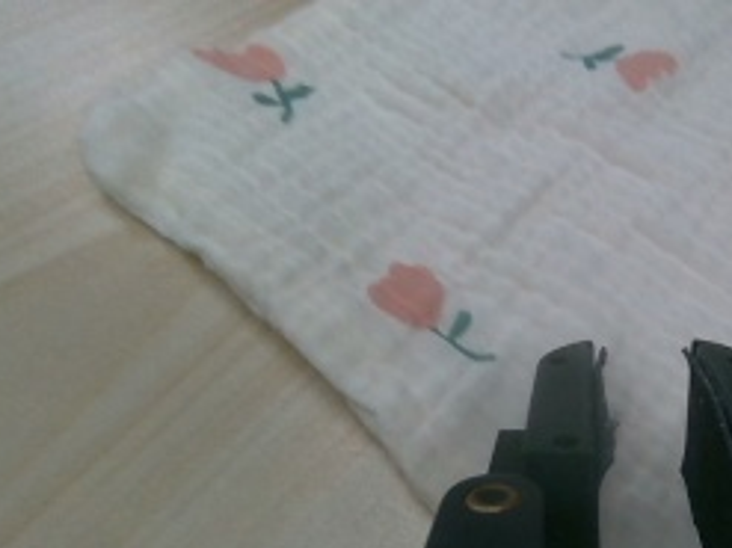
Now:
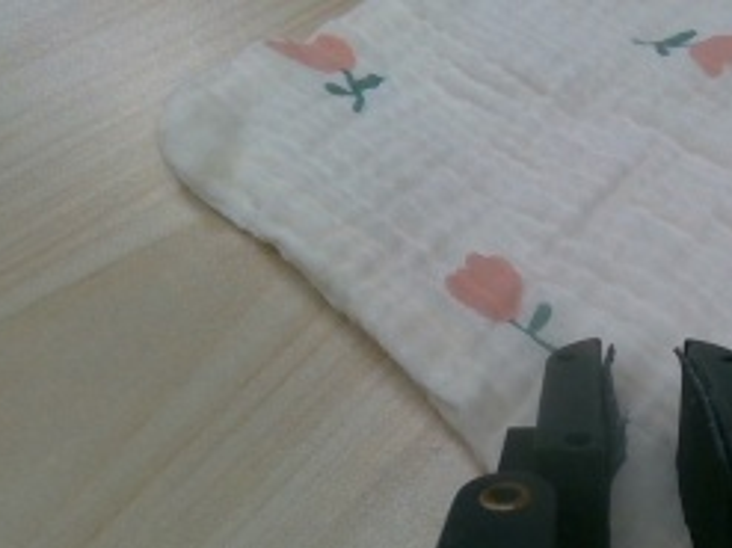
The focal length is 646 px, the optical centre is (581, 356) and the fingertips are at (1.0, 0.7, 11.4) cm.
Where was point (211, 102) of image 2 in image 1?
[135, 111]
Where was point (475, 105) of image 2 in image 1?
[403, 116]
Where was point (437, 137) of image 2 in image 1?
[364, 148]
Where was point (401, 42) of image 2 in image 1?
[332, 53]
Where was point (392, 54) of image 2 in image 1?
[322, 65]
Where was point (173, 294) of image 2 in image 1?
[94, 302]
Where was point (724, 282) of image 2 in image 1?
[640, 290]
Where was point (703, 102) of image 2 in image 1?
[627, 115]
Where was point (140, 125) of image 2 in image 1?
[62, 133]
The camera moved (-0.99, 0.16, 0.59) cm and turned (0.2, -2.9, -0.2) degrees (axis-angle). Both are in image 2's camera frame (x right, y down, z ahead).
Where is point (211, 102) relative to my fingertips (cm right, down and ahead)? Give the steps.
Same point in image 1: (135, 111)
Lens distortion: small, but the point shifts too little to triangulate reliably
Depth ≈ 14.3 cm
Right of the camera = (x - centre x) · depth / focal length = (211 - 581) · 14.3 / 646 = -8.2 cm
Down from the camera = (y - centre y) · depth / focal length = (102 - 356) · 14.3 / 646 = -5.6 cm
From the fingertips = (right, down, depth) - fingertips = (-8.2, -5.6, 14.3) - (1.0, 0.7, 11.4) = (-9.2, -6.3, 2.9) cm
Between the fingers? no
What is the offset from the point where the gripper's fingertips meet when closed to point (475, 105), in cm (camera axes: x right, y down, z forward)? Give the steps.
Same point in image 1: (403, 116)
Lens distortion: small
Corrected for the turn = (403, 116) rotated by (-0.2, 2.9, 0.2) degrees = (439, 121)
Disparity in x = 439 - 475 = -36 px
Pixels from centre = 439 - 581 = -142 px
Depth = (focal length · move right - pixels from centre · move ahead) / disparity = (646 · (-0.99) - (-142) · 0.59) / (-36) = (-639.54 - (-83.78)) / (-36) = -555.76 / (-36) = 15.4 cm
Right of the camera = (x - centre x) · depth / focal length = (475 - 581) · 15.4 / 646 = -2.5 cm
Down from the camera = (y - centre y) · depth / focal length = (105 - 356) · 15.4 / 646 = -6.0 cm
From the fingertips = (right, down, depth) - fingertips = (-2.5, -6.0, 15.4) - (1.0, 0.7, 11.4) = (-3.5, -6.7, 4.0) cm
Between the fingers? no
